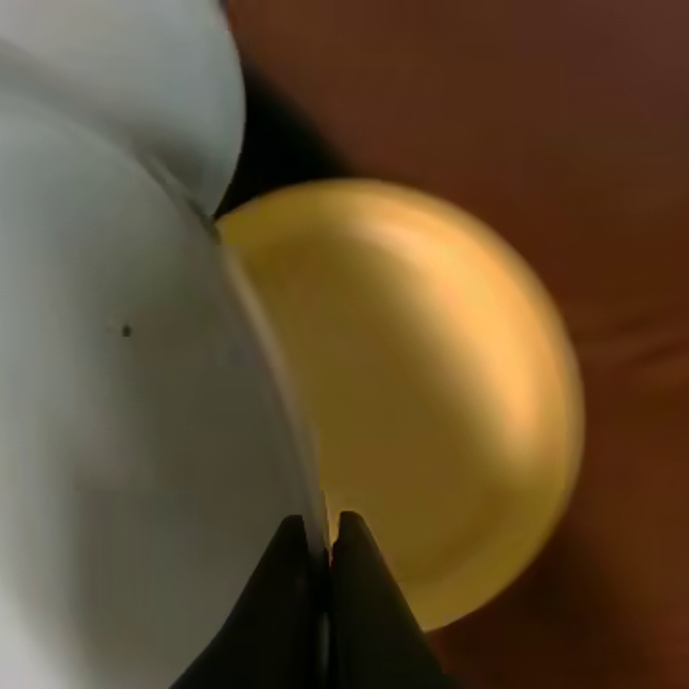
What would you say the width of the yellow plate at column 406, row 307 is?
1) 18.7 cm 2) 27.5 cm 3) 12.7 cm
3

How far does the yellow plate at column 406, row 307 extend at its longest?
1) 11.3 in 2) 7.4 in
2

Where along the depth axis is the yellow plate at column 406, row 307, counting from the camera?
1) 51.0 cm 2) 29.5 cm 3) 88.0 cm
2

